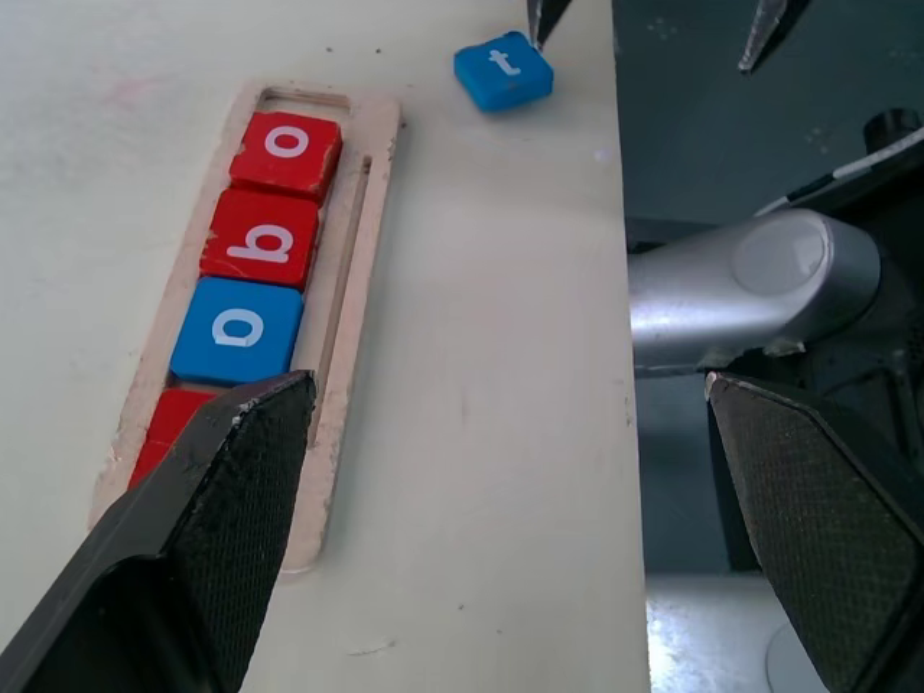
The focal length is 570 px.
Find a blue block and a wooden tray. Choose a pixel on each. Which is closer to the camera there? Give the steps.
Blue block: at (238, 331), depth ≈ 16.2 cm
Wooden tray: at (370, 119), depth ≈ 20.8 cm
Depths: 16.2 < 20.8
Answer: blue block
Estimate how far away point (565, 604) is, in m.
0.151
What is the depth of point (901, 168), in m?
0.365
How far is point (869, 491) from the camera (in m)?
0.063
